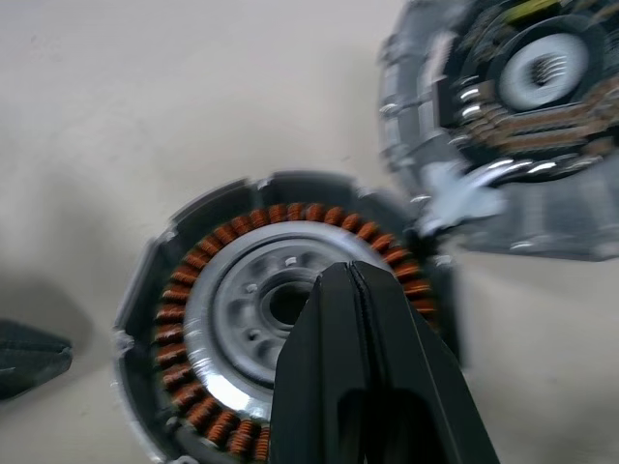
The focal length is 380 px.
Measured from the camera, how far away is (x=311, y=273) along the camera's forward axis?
0.111 meters

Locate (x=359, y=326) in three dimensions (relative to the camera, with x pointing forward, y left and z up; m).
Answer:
(0.067, -0.010, -0.017)

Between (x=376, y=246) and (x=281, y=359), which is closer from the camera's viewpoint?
(x=281, y=359)

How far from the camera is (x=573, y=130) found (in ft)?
0.303

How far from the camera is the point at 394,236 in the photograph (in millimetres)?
117

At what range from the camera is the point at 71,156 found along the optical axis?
179 mm

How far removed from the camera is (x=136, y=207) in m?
0.158

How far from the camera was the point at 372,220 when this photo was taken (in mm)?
122

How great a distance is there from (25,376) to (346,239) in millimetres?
102

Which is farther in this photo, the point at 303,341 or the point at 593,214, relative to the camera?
the point at 593,214

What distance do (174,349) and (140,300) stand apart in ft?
0.055

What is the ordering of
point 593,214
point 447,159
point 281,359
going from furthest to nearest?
point 447,159 > point 593,214 > point 281,359

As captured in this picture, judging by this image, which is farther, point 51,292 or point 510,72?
point 51,292

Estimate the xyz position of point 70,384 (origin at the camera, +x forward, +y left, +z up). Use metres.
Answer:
(0.118, 0.073, -0.048)

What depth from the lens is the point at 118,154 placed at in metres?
0.177

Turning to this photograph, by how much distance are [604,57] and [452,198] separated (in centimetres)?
4.6

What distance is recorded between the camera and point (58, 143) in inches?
7.25

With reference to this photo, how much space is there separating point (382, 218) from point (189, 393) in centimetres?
7.4

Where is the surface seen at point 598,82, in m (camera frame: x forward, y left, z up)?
(0.089, -0.069, 0.034)

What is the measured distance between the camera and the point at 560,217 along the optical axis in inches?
3.60

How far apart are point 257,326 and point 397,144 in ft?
0.234

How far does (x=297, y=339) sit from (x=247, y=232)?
0.187 feet

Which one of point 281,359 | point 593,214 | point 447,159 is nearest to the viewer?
point 281,359
